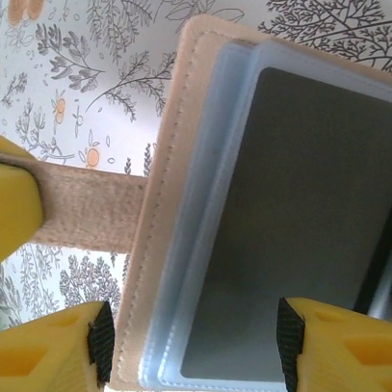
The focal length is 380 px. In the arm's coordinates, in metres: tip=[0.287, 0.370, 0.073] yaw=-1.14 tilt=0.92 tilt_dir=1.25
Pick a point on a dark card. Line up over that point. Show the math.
Dark card: pixel (314, 232)
Spot straight below the gripper: (204, 313)
Error right in the picture: about 0.020 m
Error up in the picture: about 0.020 m
Picture right, in the arm's axes = (cos(yaw), sin(yaw)) = (cos(-1.14), sin(-1.14)) = (0.418, -0.909)
Picture up, in the arm's axes = (-sin(yaw), cos(yaw)) = (0.909, 0.418)
Move = error right * picture right + error up * picture up = 0.020 * (0.418, -0.909) + 0.020 * (0.909, 0.418) = (0.027, -0.010) m
Goal = tip + move = (0.287, 0.370) + (0.027, -0.010) = (0.314, 0.360) m
Distance to move = sqrt(0.027^2 + (-0.010)^2) = 0.029 m
Lined up before moving (within 0.02 m)? 0.029 >= 0.02, so no
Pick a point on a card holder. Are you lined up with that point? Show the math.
Card holder: pixel (208, 232)
Spot straight below the gripper: (204, 313)
Error right in the picture: about 0.005 m
Error up in the picture: about 0.021 m
Picture right, in the arm's axes = (cos(yaw), sin(yaw)) = (cos(-1.14), sin(-1.14)) = (0.418, -0.909)
Picture up, in the arm's axes = (-sin(yaw), cos(yaw)) = (0.909, 0.418)
Move = error right * picture right + error up * picture up = 0.005 * (0.418, -0.909) + 0.021 * (0.909, 0.418) = (0.021, 0.004) m
Goal = tip + move = (0.287, 0.370) + (0.021, 0.004) = (0.308, 0.374) m
Distance to move = sqrt(0.021^2 + 0.004^2) = 0.021 m
Lined up (within 0.02 m)? 0.021 >= 0.02, so no
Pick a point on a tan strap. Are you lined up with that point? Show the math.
Tan strap: pixel (88, 212)
Spot straight below the gripper: (204, 313)
Error right in the picture: about -0.016 m
Error up in the picture: about 0.026 m
Picture right, in the arm's axes = (cos(yaw), sin(yaw)) = (cos(-1.14), sin(-1.14)) = (0.418, -0.909)
Picture up, in the arm's axes = (-sin(yaw), cos(yaw)) = (0.909, 0.418)
Move = error right * picture right + error up * picture up = -0.016 * (0.418, -0.909) + 0.026 * (0.909, 0.418) = (0.017, 0.025) m
Goal = tip + move = (0.287, 0.370) + (0.017, 0.025) = (0.304, 0.395) m
Distance to move = sqrt(0.017^2 + 0.025^2) = 0.030 m
Lined up (within 0.02 m)? 0.030 >= 0.02, so no
